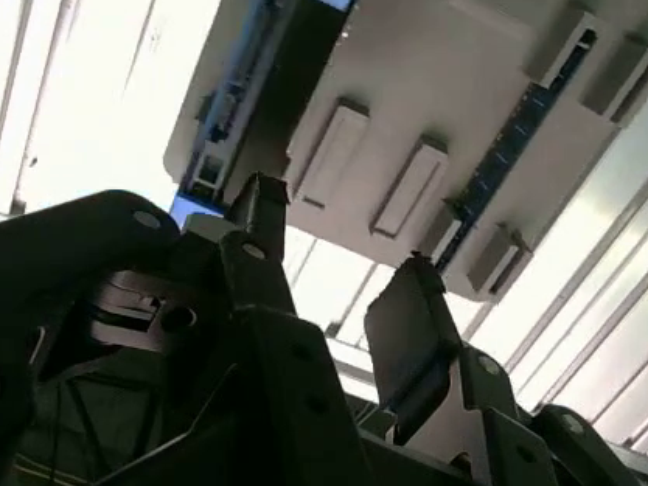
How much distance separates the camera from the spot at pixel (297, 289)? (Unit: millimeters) 376 millimeters
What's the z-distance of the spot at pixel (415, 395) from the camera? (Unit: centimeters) 12.5 centimeters
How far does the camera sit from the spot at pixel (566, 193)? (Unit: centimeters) 35.1 centimeters
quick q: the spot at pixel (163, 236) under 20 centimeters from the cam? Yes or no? yes
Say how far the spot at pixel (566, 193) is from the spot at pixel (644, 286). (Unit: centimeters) 9.0 centimeters
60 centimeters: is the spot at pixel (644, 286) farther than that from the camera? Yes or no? no
